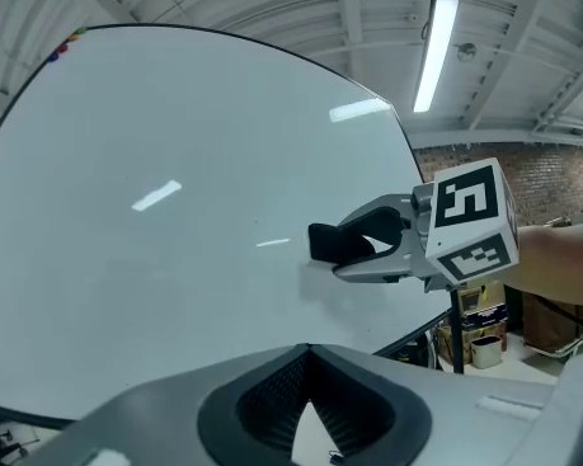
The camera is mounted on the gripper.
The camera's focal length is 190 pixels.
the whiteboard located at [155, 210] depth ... 24.1 centimetres
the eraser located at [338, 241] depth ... 23.5 centimetres
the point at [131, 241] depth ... 21.6 centimetres
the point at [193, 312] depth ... 22.3 centimetres
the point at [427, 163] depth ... 207.5 centimetres
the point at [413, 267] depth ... 15.6 centimetres
